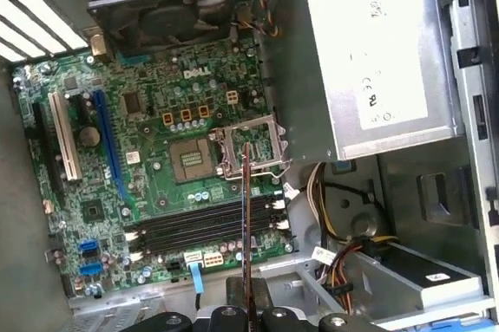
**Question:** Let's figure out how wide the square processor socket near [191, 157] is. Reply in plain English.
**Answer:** Somewhere near 1.6 inches.

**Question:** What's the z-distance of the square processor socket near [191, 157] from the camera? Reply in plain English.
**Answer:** That's 13.8 inches.

